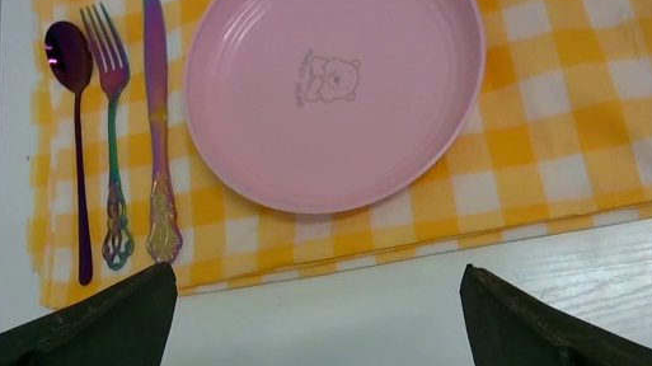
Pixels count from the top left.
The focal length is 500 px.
[request] How big is the sideways gap from the hand to the pink plate at <336, 69>, and which way? Tell me briefly.
[reply] About 0.7 cm to the right.
[request] How far to the side of the end effector does the spoon at <67, 52> lie? Tell me briefly.
[reply] About 20.6 cm to the left.
[request] What is the forward (approach-axis) distance from the jaw tips to the pink plate at <336, 69>? Tell me briefly.
[reply] 21.3 cm or so.
